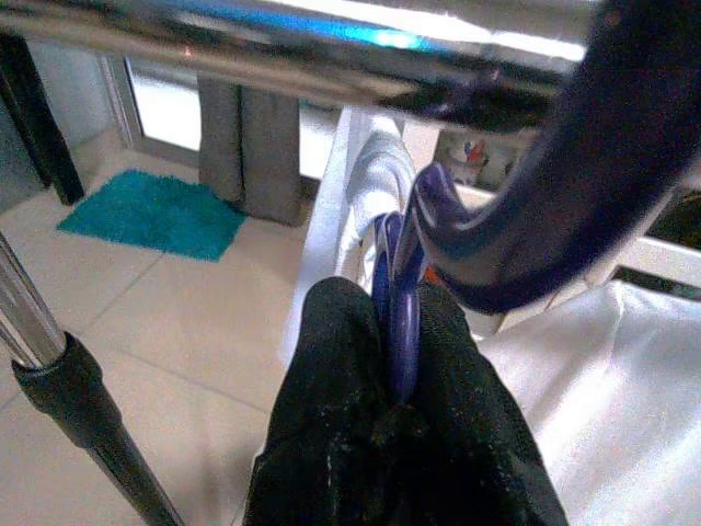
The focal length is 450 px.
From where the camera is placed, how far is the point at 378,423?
0.197 feet

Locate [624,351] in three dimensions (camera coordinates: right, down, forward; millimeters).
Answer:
(147, 50, 237)

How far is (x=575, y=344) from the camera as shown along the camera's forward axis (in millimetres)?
252

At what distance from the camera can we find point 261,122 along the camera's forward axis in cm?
106.8

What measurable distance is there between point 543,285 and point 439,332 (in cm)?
1.8

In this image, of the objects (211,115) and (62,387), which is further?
(211,115)

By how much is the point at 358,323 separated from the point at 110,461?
301 millimetres

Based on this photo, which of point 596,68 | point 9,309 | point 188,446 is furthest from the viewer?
point 188,446

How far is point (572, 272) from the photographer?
61 millimetres

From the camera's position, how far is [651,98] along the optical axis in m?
0.054

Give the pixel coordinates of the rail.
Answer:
[275, 56]

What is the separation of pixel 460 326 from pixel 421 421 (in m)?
0.019

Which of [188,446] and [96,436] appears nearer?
[96,436]

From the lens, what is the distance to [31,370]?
0.216 metres

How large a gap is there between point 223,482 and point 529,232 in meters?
0.943

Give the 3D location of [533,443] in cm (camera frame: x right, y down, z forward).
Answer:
(2.5, 2.5, 6.1)

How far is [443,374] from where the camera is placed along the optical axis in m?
0.065

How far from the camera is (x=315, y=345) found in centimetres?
6.8
